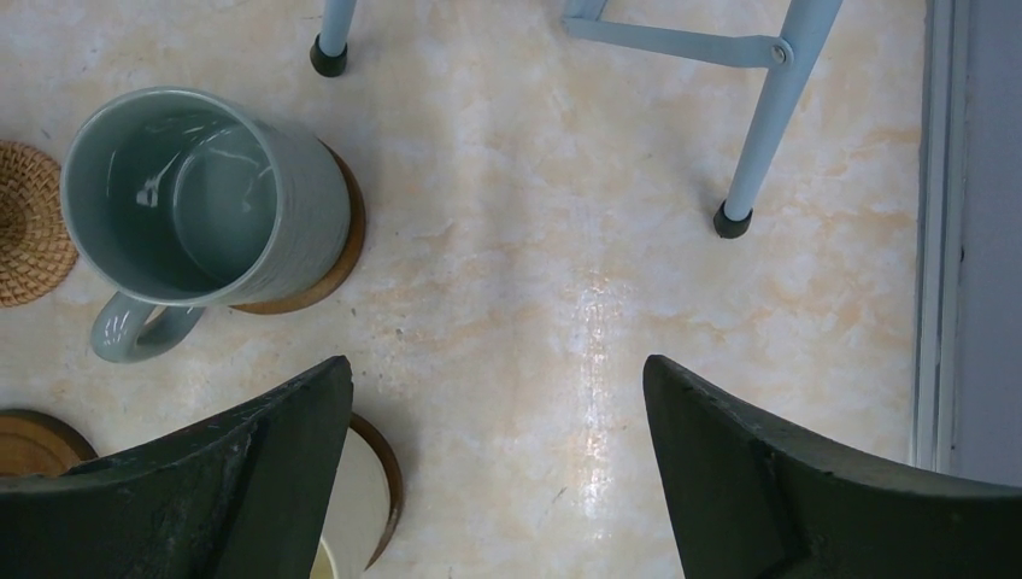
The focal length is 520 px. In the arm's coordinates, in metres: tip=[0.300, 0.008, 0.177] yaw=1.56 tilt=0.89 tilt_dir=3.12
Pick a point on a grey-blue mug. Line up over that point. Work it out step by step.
Grey-blue mug: at (205, 193)
Spot straight below the gripper: (500, 332)
Error right in the image ≈ -0.165 m
Error up in the image ≈ 0.078 m
Image right, in the arm's axes = (cos(yaw), sin(yaw)) = (cos(1.56), sin(1.56)) = (0.011, 1.000)
Image up, in the arm's axes = (-sin(yaw), cos(yaw)) = (-1.000, 0.011)
Move = error right × image right + error up × image up = -0.165 × (0.011, 1.000) + 0.078 × (-1.000, 0.011) = (-0.080, -0.164) m
New position = tip + move = (0.300, 0.008) + (-0.080, -0.164) = (0.220, -0.156) m
Distance to move = √((-0.080)² + (-0.164)²) = 0.182 m
Lined up already (within 0.02 m)? 0.182 ≥ 0.02, so no
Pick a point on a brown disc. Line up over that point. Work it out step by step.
Brown disc: at (341, 261)
Spot straight below the gripper: (500, 332)
Error right in the image ≈ -0.091 m
Error up in the image ≈ 0.041 m
Image right, in the arm's axes = (cos(yaw), sin(yaw)) = (cos(1.56), sin(1.56)) = (0.011, 1.000)
Image up, in the arm's axes = (-sin(yaw), cos(yaw)) = (-1.000, 0.011)
Move = error right × image right + error up × image up = -0.091 × (0.011, 1.000) + 0.041 × (-1.000, 0.011) = (-0.042, -0.091) m
New position = tip + move = (0.300, 0.008) + (-0.042, -0.091) = (0.258, -0.083) m
Distance to move = √((-0.042)² + (-0.091)²) = 0.100 m
Lined up already (within 0.02 m)? 0.100 ≥ 0.02, so no
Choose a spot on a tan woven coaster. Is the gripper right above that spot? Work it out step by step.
Tan woven coaster: at (27, 222)
Spot straight below the gripper: (500, 332)
Error right in the image ≈ -0.276 m
Error up in the image ≈ 0.063 m
Image right, in the arm's axes = (cos(yaw), sin(yaw)) = (cos(1.56), sin(1.56)) = (0.011, 1.000)
Image up, in the arm's axes = (-sin(yaw), cos(yaw)) = (-1.000, 0.011)
Move = error right × image right + error up × image up = -0.276 × (0.011, 1.000) + 0.063 × (-1.000, 0.011) = (-0.066, -0.275) m
New position = tip + move = (0.300, 0.008) + (-0.066, -0.275) = (0.234, -0.267) m
Distance to move = √((-0.066)² + (-0.275)²) = 0.283 m
Lined up (within 0.02 m)? 0.283 ≥ 0.02, so no
